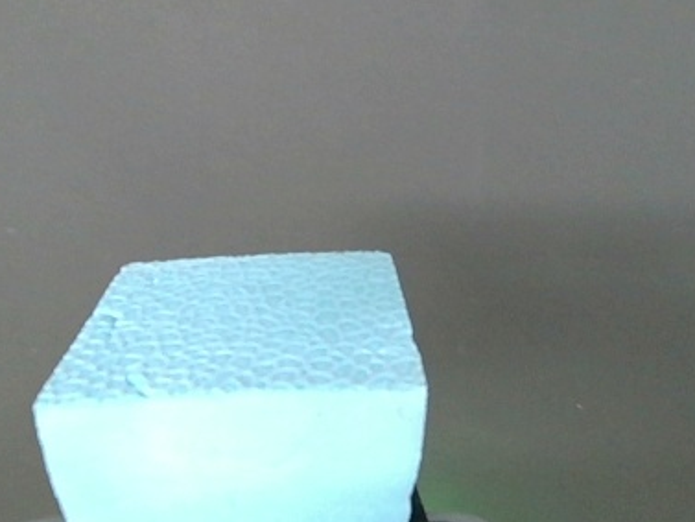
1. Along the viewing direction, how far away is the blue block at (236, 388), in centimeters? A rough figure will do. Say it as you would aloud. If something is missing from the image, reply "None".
eleven centimetres
